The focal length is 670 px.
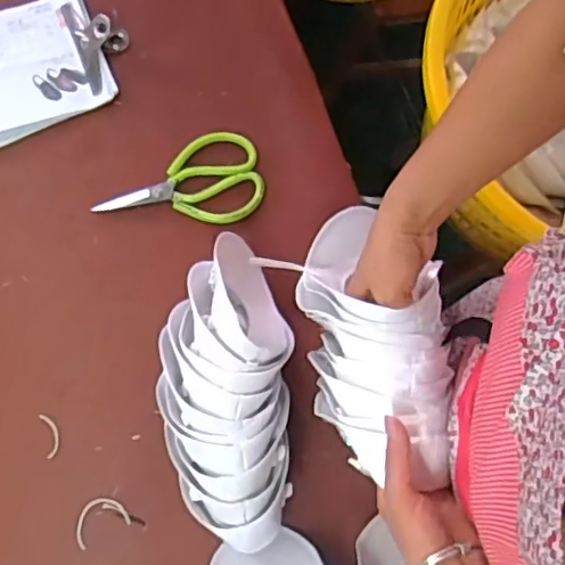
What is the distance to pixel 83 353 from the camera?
0.724 metres

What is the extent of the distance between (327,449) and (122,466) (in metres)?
0.221

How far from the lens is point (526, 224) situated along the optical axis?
2.152 ft

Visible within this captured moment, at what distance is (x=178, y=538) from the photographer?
0.715 meters

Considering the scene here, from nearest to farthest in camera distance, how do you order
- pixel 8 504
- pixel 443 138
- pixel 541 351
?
1. pixel 541 351
2. pixel 443 138
3. pixel 8 504

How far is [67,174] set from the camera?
29.58 inches

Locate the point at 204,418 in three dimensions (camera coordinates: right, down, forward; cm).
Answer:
(-7.4, 12.8, 63.3)

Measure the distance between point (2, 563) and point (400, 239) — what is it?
0.531 m

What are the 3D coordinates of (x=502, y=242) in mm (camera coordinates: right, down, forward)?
(269, -50, 833)

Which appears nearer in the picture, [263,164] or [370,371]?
[370,371]

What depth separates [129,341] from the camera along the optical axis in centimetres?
72.4

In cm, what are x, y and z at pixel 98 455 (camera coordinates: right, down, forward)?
(-19.8, 18.5, 71.8)

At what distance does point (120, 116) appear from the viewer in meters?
0.757

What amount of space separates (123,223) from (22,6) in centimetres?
29.3

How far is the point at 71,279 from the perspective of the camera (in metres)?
0.734

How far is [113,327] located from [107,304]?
26mm

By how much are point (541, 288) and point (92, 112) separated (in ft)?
1.906

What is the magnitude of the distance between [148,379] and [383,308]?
11.31 inches

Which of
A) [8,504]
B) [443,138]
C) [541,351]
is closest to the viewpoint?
[541,351]

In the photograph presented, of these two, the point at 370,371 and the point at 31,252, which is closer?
the point at 370,371

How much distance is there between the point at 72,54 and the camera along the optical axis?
0.765 m

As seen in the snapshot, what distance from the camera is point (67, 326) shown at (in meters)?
0.728

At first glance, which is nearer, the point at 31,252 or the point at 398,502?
the point at 398,502
